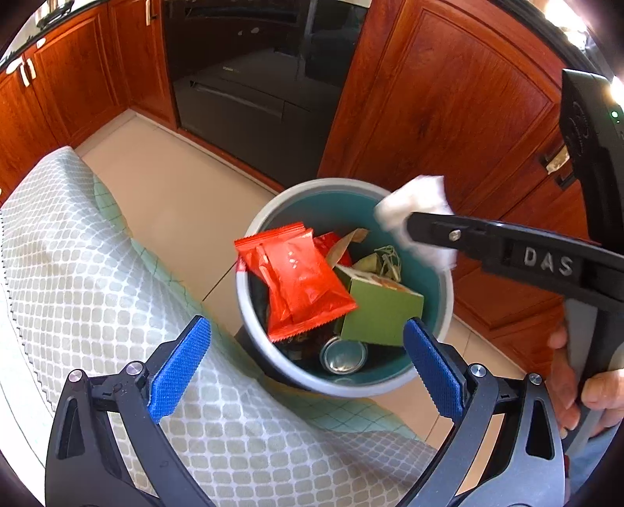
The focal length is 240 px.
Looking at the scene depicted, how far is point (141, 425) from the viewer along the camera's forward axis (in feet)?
0.133

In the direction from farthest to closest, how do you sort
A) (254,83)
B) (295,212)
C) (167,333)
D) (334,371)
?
1. (254,83)
2. (295,212)
3. (334,371)
4. (167,333)

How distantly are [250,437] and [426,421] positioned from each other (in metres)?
0.713

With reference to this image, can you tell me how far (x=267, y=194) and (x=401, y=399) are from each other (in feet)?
2.512

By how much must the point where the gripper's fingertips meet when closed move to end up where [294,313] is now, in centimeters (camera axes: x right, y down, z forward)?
(-0.9, 1.4, 6.2)

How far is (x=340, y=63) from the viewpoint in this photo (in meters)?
0.301

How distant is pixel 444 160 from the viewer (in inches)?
13.19

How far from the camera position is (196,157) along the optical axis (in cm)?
79.4

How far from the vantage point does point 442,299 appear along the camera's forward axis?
0.769ft

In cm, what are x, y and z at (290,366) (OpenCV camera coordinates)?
(-1.1, 9.0, 17.7)

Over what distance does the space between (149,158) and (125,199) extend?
0.203 metres

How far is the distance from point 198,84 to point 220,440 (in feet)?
2.486

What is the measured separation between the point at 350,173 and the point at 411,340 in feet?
1.459

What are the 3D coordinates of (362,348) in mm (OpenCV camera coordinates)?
(64, 105, 247)

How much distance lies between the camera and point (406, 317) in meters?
0.231

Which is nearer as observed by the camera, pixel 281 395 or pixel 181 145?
pixel 281 395

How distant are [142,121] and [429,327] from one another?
4.395 ft

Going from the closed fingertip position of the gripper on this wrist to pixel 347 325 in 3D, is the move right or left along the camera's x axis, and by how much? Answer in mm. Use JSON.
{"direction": "right", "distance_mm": 40}

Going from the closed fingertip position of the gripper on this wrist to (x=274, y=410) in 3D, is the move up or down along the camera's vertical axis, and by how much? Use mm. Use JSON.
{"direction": "down", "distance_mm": 64}

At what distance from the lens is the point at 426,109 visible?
28.8 centimetres

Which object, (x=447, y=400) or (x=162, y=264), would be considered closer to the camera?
(x=447, y=400)

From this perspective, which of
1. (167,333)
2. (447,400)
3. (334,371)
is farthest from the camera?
(334,371)

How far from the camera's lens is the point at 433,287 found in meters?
0.256

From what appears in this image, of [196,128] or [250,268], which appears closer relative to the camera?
[250,268]

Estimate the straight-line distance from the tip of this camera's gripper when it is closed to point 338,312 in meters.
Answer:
0.083

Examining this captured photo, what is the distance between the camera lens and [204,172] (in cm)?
77.1

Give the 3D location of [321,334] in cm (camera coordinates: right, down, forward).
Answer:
(1.9, 9.2, 26.4)
